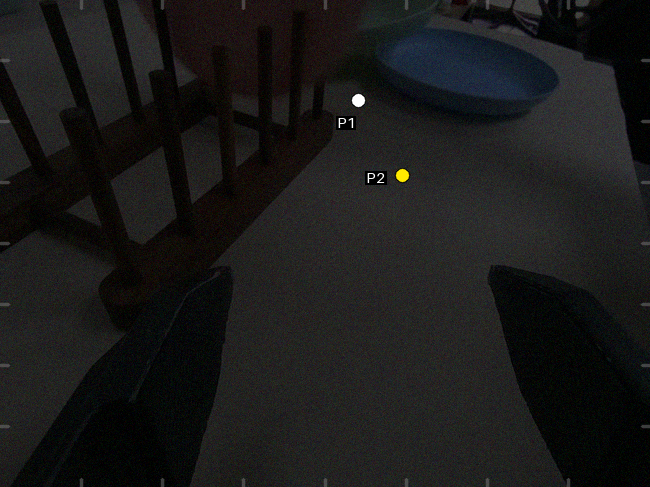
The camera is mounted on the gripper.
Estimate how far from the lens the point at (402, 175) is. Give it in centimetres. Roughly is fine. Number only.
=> 29
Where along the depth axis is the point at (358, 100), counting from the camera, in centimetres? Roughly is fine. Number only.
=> 36
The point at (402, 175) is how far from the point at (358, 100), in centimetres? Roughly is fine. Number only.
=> 12
